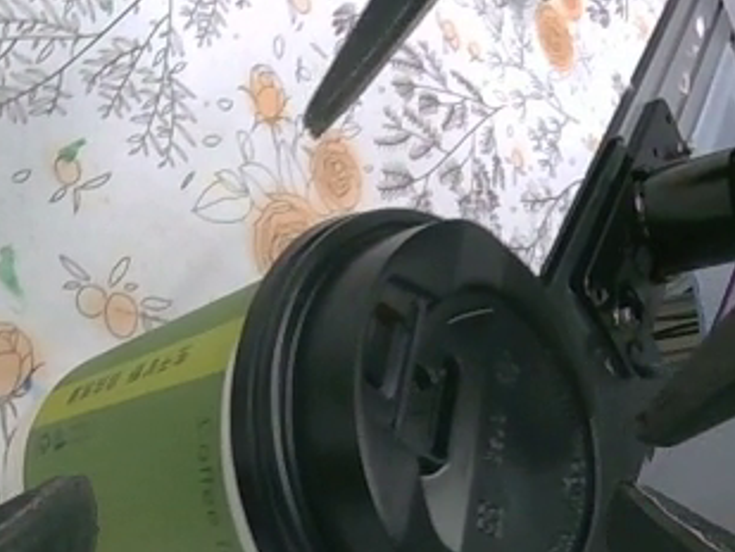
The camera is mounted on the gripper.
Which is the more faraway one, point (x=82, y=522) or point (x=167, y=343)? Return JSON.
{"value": "point (x=167, y=343)"}

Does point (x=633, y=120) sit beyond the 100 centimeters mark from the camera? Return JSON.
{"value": false}

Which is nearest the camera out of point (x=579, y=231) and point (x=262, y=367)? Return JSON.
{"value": "point (x=262, y=367)"}

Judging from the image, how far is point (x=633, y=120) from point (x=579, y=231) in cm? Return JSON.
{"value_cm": 11.8}

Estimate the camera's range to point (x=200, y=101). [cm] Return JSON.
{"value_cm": 30.5}

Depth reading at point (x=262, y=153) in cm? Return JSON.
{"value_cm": 32.1}

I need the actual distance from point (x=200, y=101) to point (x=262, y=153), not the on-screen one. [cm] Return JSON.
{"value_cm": 2.8}

